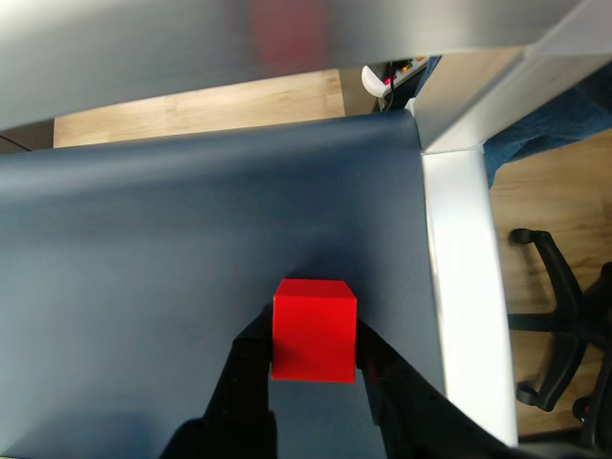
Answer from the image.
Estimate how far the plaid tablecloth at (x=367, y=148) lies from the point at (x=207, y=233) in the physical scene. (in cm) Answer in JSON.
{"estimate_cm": null}

What's the length of the vector from the point at (x=162, y=260) to the point at (x=161, y=372), in cm? Answer in JSON.
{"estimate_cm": 7.1}

What's the camera depth reading for the point at (x=225, y=231), in cm? Answer in JSON.
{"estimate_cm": 14.6}

